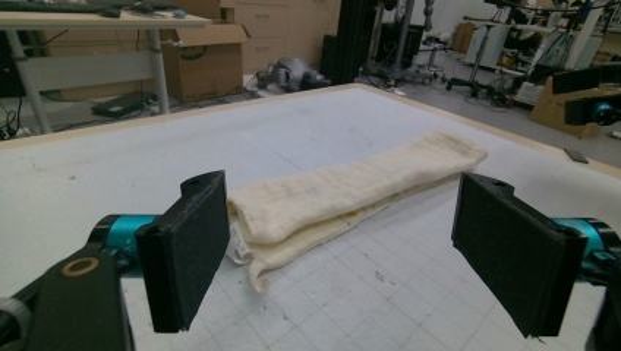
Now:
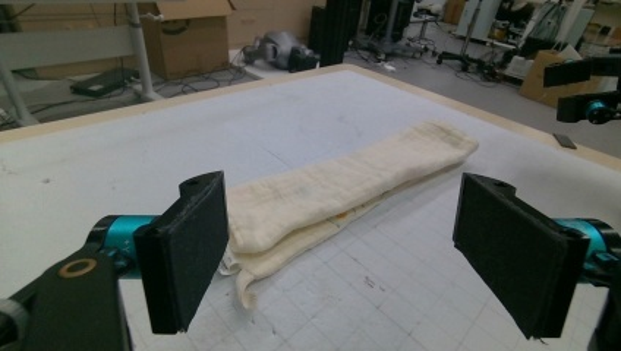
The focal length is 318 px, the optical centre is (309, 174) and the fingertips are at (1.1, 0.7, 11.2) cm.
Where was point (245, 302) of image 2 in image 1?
[257, 286]
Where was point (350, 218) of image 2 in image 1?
[361, 217]
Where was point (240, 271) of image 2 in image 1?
[253, 260]
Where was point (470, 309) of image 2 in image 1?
[481, 304]
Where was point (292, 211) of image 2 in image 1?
[304, 207]
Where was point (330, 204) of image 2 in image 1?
[341, 201]
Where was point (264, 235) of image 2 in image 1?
[276, 228]
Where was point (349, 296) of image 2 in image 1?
[359, 288]
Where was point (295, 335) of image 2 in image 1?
[305, 321]
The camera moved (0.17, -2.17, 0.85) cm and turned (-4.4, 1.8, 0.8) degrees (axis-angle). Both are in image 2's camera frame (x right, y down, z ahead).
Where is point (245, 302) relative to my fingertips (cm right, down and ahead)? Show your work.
Same point in image 1: (257, 286)
Lens distortion: small
Corrected for the turn = (257, 286) rotated by (4.4, -1.8, -0.8) degrees = (249, 261)
Parallax in y = 261 − 302 = -41 px
Pixels from centre = 261 − 174 = 87 px
Depth = (focal length × move down − pixels from centre × move ahead) ÷ parallax = (318 × (-2.17) − 87 × 0.85) ÷ (-41) = (-690.06 − 73.95) ÷ (-41) = -764.01 ÷ (-41) = 18.6 cm
Right of the camera = (x − centre x) × depth ÷ focal length = (245 − 309) × 18.6 ÷ 318 = -3.7 cm
Down from the camera = (y − centre y) × depth ÷ focal length = (302 − 174) × 18.6 ÷ 318 = 7.5 cm
From the fingertips = (right, down, depth) − fingertips = (-3.7, 7.5, 18.6) − (1.1, 0.7, 11.2) = (-4.8, 6.8, 7.4) cm
Is that point where the fingertips would close? no
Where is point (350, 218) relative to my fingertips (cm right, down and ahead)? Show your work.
Same point in image 1: (361, 217)
Lens distortion: small
Corrected for the turn = (361, 217) rotated by (4.4, -1.8, -0.8) degrees = (351, 192)
Parallax in y = 192 − 218 = -26 px
Pixels from centre = 192 − 174 = 18 px
Depth = (focal length × move down − pixels from centre × move ahead) ÷ parallax = (318 × (-2.17) − 18 × 0.85) ÷ (-26) = (-690.06 − 15.3) ÷ (-26) = -705.36 ÷ (-26) = 27.1 cm
Right of the camera = (x − centre x) × depth ÷ focal length = (350 − 309) × 27.1 ÷ 318 = 3.5 cm
Down from the camera = (y − centre y) × depth ÷ focal length = (218 − 174) × 27.1 ÷ 318 = 3.7 cm
From the fingertips = (right, down, depth) − fingertips = (3.5, 3.7, 27.1) − (1.1, 0.7, 11.2) = (2.4, 3.0, 15.9) cm
Is that point where the fingertips would close? no
